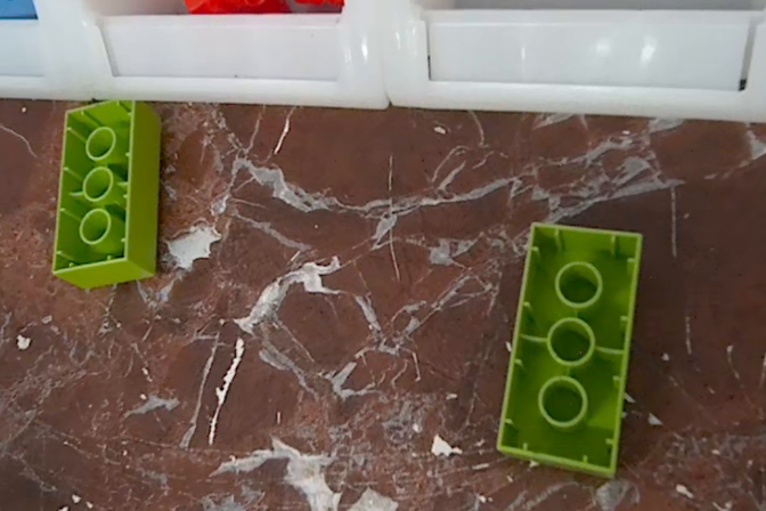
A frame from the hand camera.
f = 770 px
To widen the gap between the green lego at (113,135) and the green brick at (585,262) by nudging only the green brick at (585,262), which side of the green brick at (585,262) do you touch, right or left, in the camera's view?
=> Left
In this photo, which way should my eyes move to go from the green lego at (113,135) to the green brick at (585,262), right or left?
=> Right
